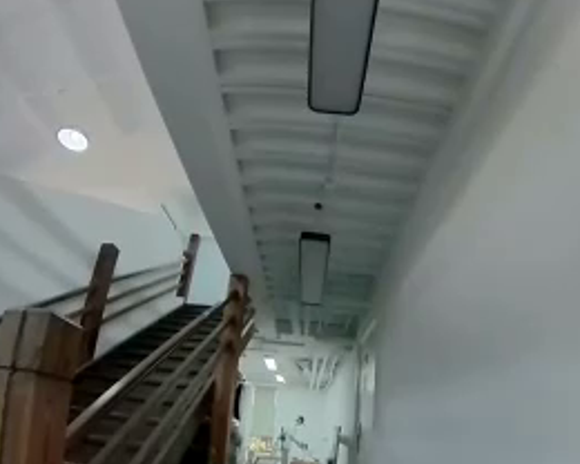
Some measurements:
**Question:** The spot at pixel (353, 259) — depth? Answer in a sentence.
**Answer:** From the lens, the spot at pixel (353, 259) is about 2.93 m away.

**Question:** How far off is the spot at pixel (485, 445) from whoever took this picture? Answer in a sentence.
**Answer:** The spot at pixel (485, 445) lies at roughly 0.76 m from the camera.

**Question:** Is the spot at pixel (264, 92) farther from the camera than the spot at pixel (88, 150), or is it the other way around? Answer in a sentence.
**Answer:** Seen from the camera, of the spot at pixel (264, 92) and the spot at pixel (88, 150) the further one is the spot at pixel (88, 150).

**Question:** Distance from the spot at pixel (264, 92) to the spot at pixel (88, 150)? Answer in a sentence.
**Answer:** Measured point to point, the spot at pixel (88, 150) and the spot at pixel (264, 92) are 1.95 m apart.

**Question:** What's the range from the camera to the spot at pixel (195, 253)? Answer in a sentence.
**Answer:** The estimated depth of the spot at pixel (195, 253) from the camera is 4.63 m.

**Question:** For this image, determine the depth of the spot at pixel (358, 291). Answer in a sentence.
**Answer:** The spot at pixel (358, 291) lies at roughly 3.36 m from the camera.

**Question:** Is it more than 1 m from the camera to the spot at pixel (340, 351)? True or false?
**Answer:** true

